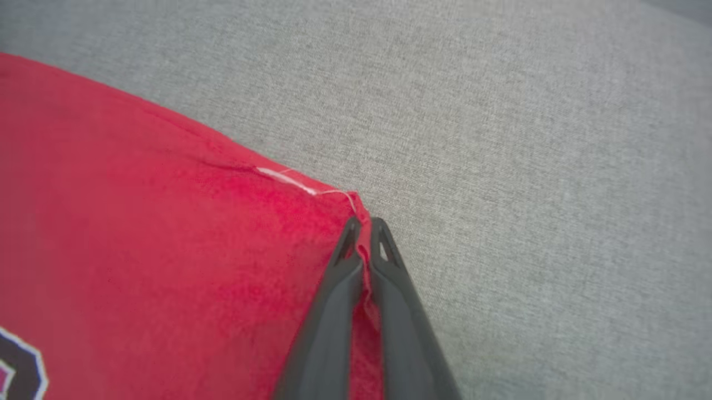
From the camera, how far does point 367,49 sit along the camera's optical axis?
0.15 meters

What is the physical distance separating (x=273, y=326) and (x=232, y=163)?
7.4cm

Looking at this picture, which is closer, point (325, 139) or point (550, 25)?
point (325, 139)

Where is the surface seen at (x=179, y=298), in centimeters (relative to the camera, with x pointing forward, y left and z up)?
(11.3, 7.3, -4.2)

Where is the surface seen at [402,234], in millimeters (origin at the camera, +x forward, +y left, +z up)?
(126, -22, -17)

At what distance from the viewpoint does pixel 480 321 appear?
11.9cm

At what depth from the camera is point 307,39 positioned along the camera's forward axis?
0.497ft

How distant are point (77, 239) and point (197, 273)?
0.190 ft

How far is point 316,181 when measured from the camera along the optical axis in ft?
0.41

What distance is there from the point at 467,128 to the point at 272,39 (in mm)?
117

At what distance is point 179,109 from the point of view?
0.453 ft

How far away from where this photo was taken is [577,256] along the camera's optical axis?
0.415 feet

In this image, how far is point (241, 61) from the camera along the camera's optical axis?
14.6 centimetres

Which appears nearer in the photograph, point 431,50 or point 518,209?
point 518,209

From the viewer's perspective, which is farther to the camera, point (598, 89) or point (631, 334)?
point (598, 89)

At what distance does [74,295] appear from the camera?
0.366 ft

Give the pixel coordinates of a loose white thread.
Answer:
(294, 182)

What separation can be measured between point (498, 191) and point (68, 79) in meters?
0.23
